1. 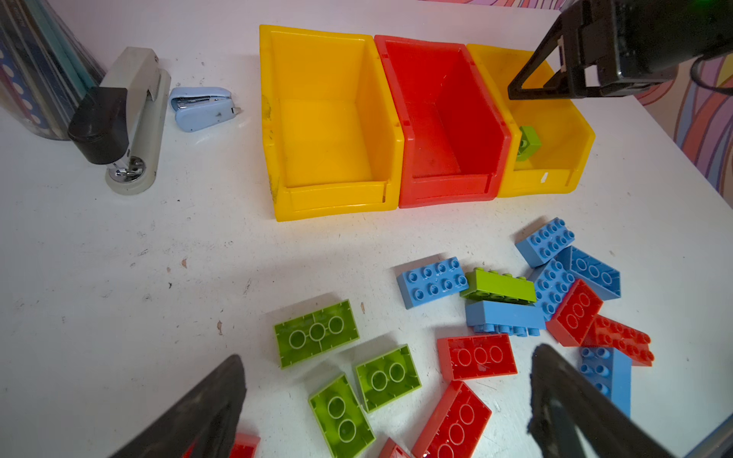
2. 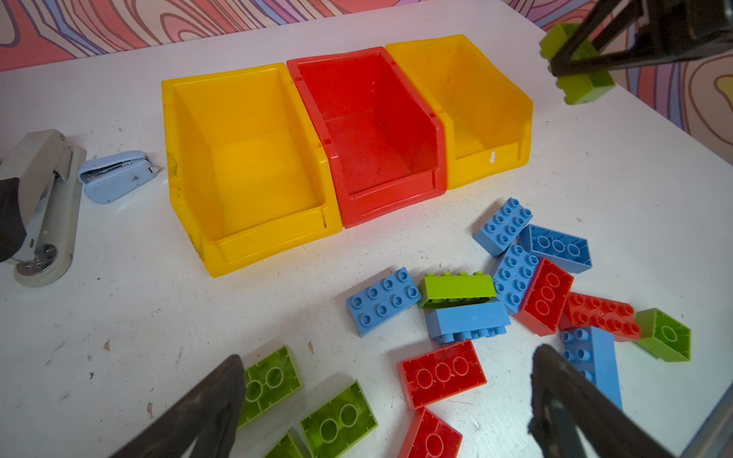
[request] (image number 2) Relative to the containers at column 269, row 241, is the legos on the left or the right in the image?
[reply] right
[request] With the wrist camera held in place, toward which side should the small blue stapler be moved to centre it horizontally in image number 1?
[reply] right
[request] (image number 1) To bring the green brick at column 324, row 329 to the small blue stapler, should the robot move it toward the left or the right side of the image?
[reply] left
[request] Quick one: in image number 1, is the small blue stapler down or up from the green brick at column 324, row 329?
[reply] up
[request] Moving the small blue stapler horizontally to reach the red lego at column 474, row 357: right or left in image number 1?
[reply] right
